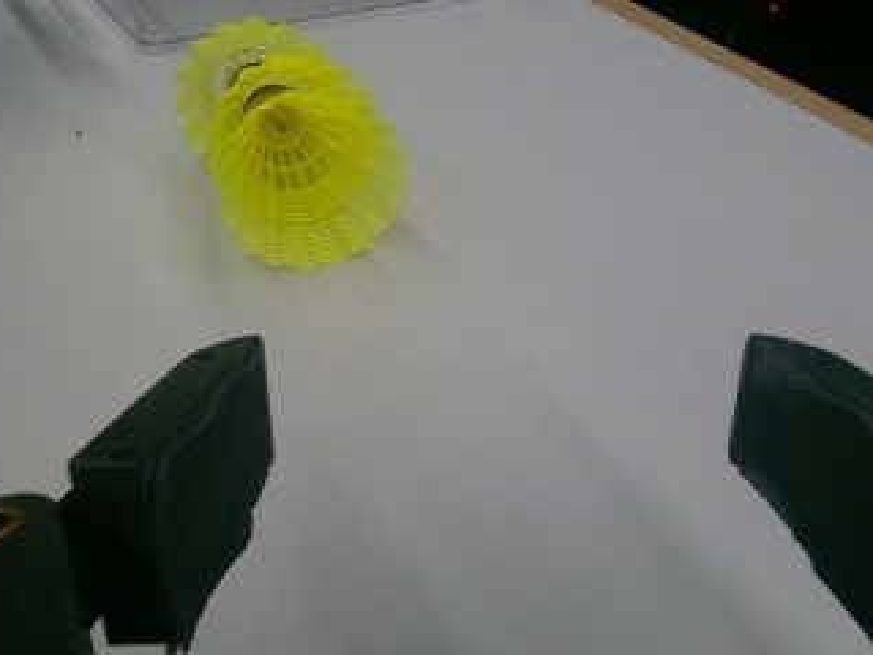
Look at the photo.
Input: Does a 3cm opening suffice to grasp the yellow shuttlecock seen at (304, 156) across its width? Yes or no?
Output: no
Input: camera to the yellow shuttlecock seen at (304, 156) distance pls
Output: About 22.6cm from the camera.
